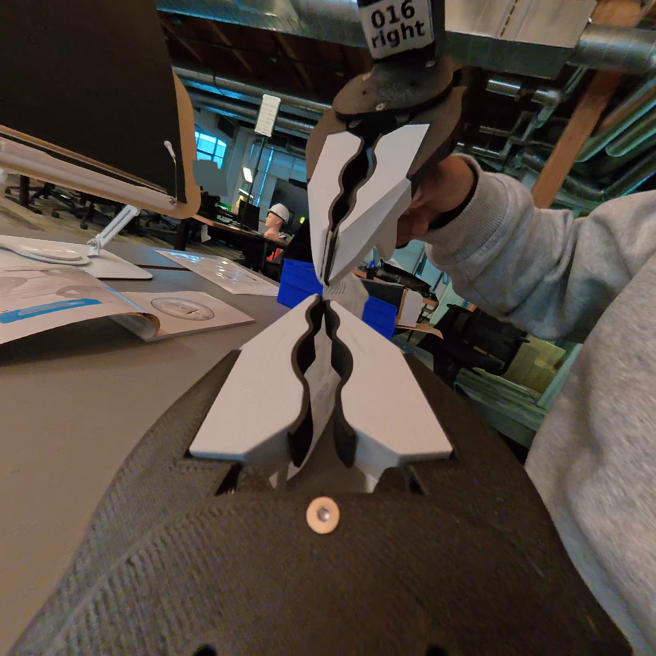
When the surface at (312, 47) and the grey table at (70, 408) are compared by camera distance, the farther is the surface at (312, 47).
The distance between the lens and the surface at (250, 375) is 8.6 cm.
